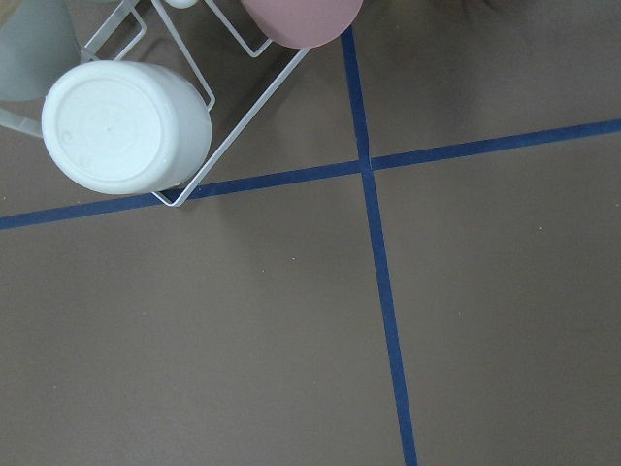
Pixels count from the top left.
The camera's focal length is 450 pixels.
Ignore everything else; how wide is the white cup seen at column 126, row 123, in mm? I'd say 56mm.
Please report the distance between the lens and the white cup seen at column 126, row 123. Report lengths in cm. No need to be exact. 19cm from the camera.
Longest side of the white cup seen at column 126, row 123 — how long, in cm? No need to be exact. That's around 8cm.
